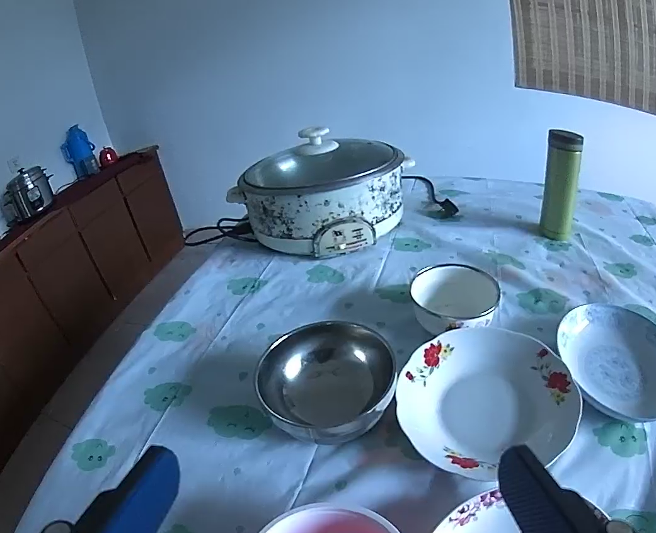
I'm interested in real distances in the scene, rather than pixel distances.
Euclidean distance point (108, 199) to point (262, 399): 213.1 cm
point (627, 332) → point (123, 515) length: 51.2 cm
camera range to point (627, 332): 36.5 cm
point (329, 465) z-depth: 30.6 cm
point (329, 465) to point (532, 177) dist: 191.3 cm
